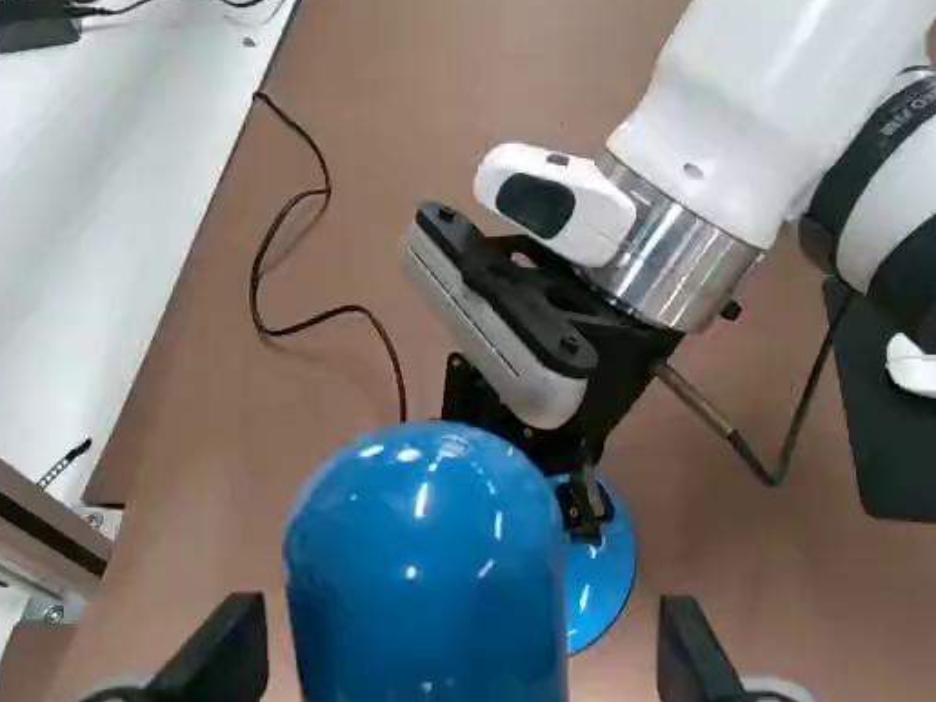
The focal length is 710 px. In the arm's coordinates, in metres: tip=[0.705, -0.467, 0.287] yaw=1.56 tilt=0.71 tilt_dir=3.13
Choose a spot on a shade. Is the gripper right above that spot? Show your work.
Shade: pixel (428, 586)
Going straight down, the gripper lands at: (466, 608)
Offset right in the image ~ -0.004 m
Offset up in the image ~ -0.006 m (measured parallel to the ground, though from here the point appears above the landing spot)
Image right, in the arm's axes = (cos(yaw), sin(yaw)) = (cos(1.56), sin(1.56)) = (0.011, 1.000)
Image up, in the arm's axes = (-sin(yaw), cos(yaw)) = (-1.000, 0.011)
Move = offset right * image right + offset up * image up = -0.004 * (0.011, 1.000) + (-0.006) * (-1.000, 0.011) = (0.006, -0.004) m
Target = tip + move = (0.705, -0.467) + (0.006, -0.004) = (0.711, -0.471) m
Length of the move = sqrt(0.006**2 + (-0.004)**2) = 0.007 m
Lined up (within 0.02 m)? 0.007 < 0.02, so yes
